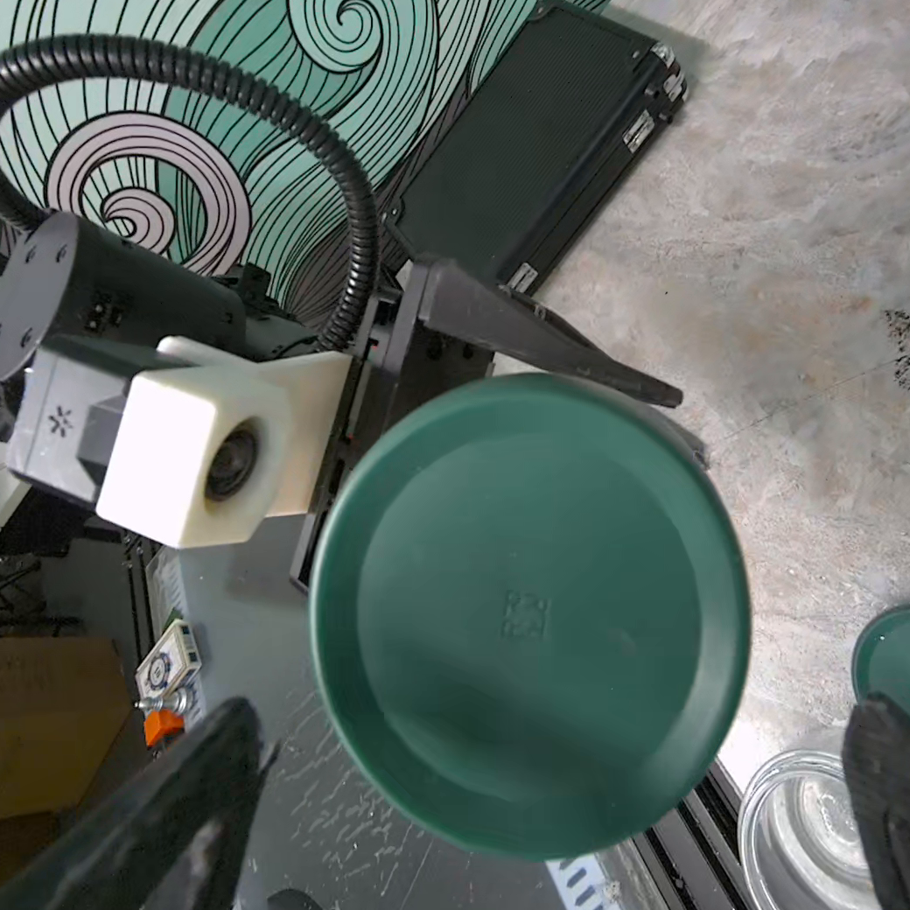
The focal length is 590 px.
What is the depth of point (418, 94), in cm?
66.6
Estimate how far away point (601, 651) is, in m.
0.11
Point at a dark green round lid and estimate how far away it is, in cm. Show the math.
Location: (533, 618)
Edges: (493, 850), (568, 381)
Size in pixels = √((568 − 493)² + (850 − 381)²) = 475 px
True size ≈ 8.1 cm
Depth = focal length × true size ÷ size in pixels = 590 × 8.1 ÷ 475 = 10.1 cm
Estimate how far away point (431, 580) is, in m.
0.11
